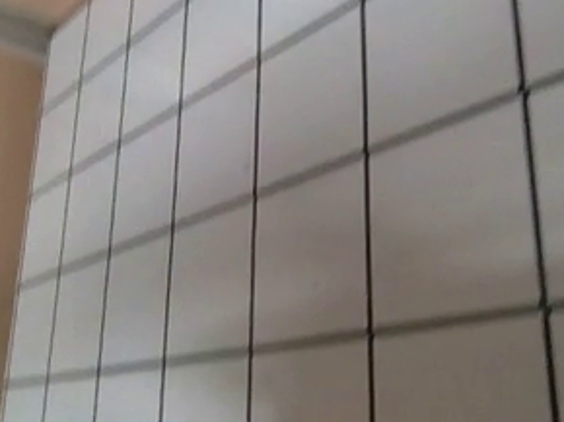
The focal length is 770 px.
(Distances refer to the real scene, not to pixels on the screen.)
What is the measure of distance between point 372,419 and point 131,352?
0.834 feet

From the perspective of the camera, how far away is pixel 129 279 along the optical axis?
2.005 ft

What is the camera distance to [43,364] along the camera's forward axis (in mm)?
704

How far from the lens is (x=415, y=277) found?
1.259 feet

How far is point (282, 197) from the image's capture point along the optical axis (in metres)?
0.480

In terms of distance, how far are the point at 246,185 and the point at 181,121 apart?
114mm

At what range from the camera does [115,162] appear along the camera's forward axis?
67.7 cm

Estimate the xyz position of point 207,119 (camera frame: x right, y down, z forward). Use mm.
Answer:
(-56, -68, 569)

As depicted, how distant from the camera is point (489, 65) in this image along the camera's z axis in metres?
0.375

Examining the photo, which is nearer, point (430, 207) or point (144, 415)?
point (430, 207)

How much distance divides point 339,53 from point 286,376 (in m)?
0.193

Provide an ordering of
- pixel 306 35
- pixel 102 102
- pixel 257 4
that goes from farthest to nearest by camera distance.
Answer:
pixel 102 102
pixel 257 4
pixel 306 35

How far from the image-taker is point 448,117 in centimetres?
38.9

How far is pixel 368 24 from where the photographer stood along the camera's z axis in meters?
0.450

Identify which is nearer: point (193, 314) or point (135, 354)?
point (193, 314)

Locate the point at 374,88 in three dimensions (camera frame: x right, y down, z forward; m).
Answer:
(0.052, -0.069, 0.435)

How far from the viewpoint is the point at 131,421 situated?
56.2 centimetres

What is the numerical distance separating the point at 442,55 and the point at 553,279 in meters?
0.135

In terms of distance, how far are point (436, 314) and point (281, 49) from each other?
0.226 metres

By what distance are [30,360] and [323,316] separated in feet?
1.350

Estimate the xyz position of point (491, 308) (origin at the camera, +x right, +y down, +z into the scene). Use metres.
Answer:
(0.092, 0.043, 0.346)

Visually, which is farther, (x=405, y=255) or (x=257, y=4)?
(x=257, y=4)

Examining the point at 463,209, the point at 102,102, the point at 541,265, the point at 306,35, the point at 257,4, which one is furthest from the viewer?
the point at 102,102
